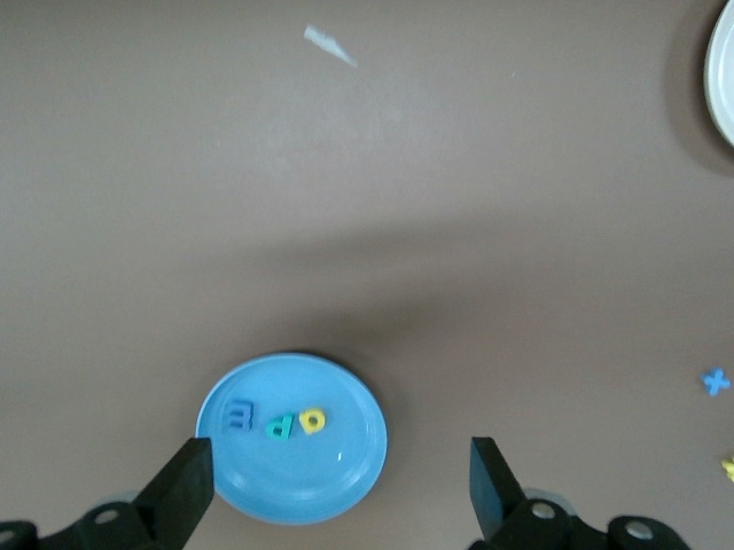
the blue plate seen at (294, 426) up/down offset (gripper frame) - 12.2 centimeters down
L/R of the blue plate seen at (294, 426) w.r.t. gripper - Left
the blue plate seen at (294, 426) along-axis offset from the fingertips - 30.2 centimeters
